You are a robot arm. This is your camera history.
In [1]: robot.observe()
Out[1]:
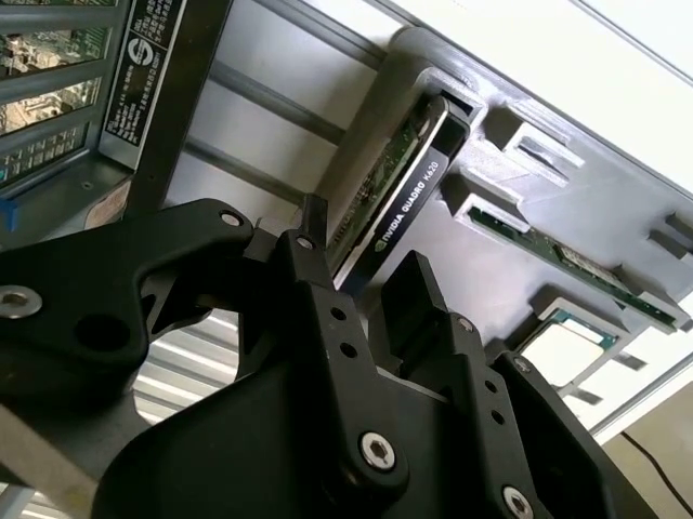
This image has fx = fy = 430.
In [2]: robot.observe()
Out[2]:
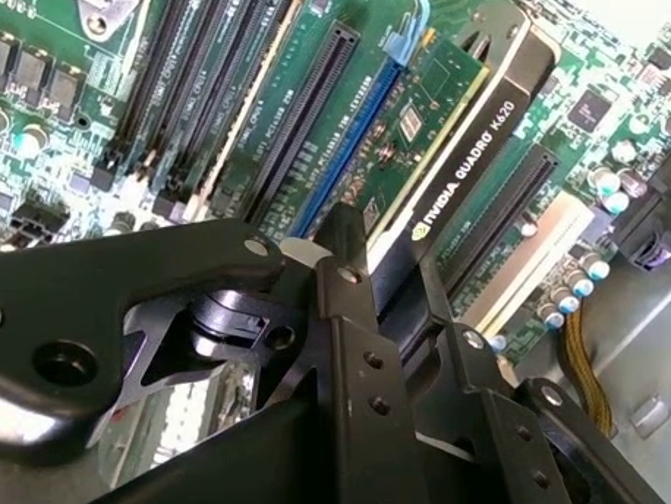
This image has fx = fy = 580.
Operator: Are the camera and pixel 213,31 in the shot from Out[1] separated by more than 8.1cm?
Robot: Yes.
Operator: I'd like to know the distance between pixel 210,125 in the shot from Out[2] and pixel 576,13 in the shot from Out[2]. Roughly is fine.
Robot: 12cm.
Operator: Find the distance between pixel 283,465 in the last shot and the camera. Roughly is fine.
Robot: 7cm.
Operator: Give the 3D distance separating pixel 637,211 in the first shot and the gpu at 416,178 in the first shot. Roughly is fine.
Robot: 15cm.
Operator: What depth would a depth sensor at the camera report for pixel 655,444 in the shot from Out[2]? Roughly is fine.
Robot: 19cm.
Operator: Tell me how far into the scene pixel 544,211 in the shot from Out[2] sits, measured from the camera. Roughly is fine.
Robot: 21cm.
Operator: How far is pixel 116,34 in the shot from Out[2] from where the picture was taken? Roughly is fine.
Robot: 18cm.
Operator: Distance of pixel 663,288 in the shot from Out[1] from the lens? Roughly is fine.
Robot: 24cm.
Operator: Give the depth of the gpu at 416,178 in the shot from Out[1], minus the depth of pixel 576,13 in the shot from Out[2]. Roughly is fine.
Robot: -5cm.
